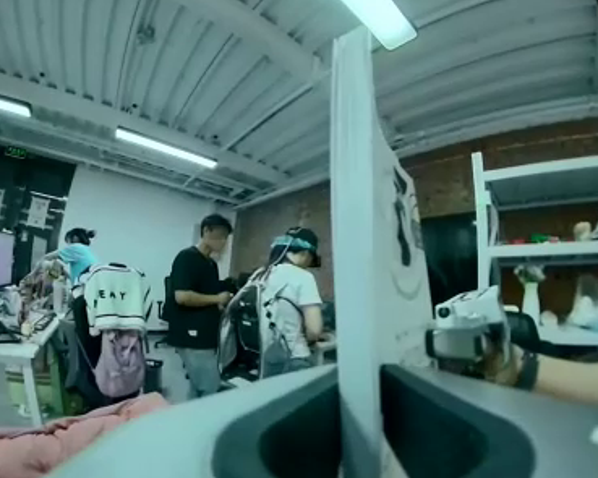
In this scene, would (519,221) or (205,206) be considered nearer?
(519,221)

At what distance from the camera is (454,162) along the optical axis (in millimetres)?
1852

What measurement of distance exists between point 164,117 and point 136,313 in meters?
2.46

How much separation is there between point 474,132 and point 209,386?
2777 millimetres

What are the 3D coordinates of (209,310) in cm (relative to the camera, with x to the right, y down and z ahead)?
(-56.7, 43.9, 151.4)

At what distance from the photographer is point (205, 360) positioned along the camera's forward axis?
138.9 cm

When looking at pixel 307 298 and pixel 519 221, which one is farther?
pixel 519 221

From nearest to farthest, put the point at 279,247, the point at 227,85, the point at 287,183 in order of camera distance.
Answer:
the point at 279,247
the point at 227,85
the point at 287,183

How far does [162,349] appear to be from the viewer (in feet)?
10.32

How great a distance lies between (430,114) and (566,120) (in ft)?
4.20

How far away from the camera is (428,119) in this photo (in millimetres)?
2151

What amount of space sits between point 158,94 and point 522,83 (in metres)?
3.50

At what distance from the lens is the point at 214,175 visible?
393.7 cm

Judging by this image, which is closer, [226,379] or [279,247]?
[226,379]

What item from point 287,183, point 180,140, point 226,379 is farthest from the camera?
point 287,183

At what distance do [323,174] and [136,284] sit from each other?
7.850ft

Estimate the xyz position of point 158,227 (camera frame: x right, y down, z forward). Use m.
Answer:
(-2.398, -0.195, 4.060)

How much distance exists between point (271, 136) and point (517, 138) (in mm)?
2696

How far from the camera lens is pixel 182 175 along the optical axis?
4.12 meters

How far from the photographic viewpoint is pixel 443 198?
6.181 ft

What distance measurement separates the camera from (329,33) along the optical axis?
1478 mm

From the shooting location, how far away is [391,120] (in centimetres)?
232.9

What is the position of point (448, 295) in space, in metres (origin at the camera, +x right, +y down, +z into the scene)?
(0.942, 0.370, 1.349)
